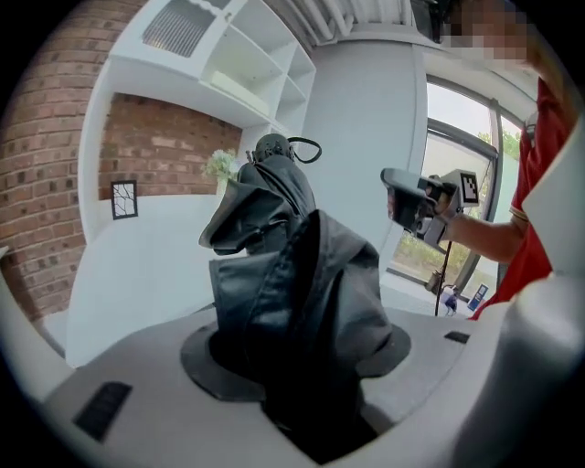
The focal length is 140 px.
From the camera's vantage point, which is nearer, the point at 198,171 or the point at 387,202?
the point at 198,171

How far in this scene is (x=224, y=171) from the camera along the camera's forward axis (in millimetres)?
545

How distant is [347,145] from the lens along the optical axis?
0.99 m

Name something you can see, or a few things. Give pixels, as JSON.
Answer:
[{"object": "window", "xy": [442, 166]}, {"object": "umbrella", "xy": [293, 273]}]

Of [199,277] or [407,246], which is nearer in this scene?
[199,277]

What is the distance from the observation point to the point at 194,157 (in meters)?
0.59

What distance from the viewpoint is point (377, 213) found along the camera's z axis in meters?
0.98

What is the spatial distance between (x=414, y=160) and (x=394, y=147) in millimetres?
184

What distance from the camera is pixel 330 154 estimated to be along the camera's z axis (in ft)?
3.48

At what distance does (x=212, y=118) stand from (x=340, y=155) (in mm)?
963

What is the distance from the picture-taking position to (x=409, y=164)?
2.589ft

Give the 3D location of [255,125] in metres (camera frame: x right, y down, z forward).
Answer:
(-0.210, -0.610, 0.635)

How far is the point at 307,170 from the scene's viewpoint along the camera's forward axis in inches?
46.53

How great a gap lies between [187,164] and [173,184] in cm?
12.7

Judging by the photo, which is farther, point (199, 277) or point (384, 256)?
point (384, 256)

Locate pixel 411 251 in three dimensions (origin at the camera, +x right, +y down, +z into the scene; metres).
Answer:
(1.283, 0.179, 1.225)

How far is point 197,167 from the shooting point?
24.99 inches

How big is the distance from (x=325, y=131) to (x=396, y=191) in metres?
1.19
